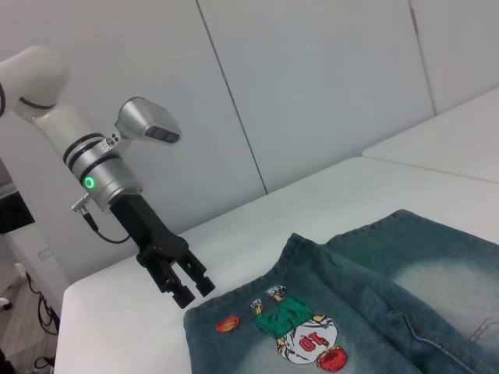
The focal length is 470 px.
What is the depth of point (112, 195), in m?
0.54
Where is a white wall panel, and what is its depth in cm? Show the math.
Pixel: (312, 93)
Endpoints: (234, 96), (414, 32)
Size in the image = sqrt((414 - 234)**2 + (96 - 32)**2) = 191 px
Actual size ~ 36.6 cm
Depth = focal length * actual size / size in the image = 470 * 36.6 / 191 = 90.1 cm
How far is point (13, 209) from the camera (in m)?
1.39
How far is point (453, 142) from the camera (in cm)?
80.2
